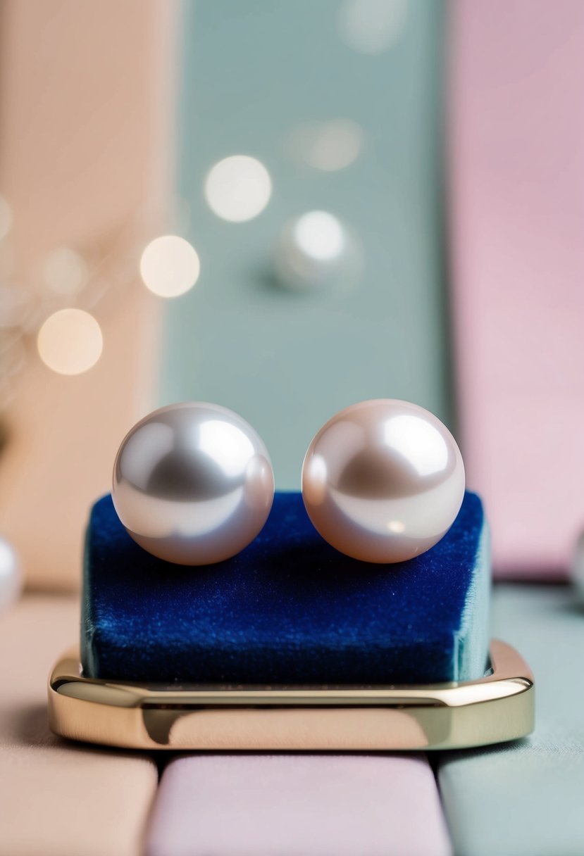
**How wide is the pearl stud earring near (382, 481), so I know how far to open the claw?**
0.4 inches.

**what is distance of the blue velvet cushion near (287, 609) to the camera
[A] 3.4 inches [B] 2.1 inches [C] 1.3 inches**
[A]

**Please estimate the real-world length of the gold metal tray near (295, 712), taking its longest visible dimension.
[A] 0.6 inches [B] 1.2 inches**
[B]

**wondering how long the blue velvet cushion near (287, 609) is**
1.0 inches.

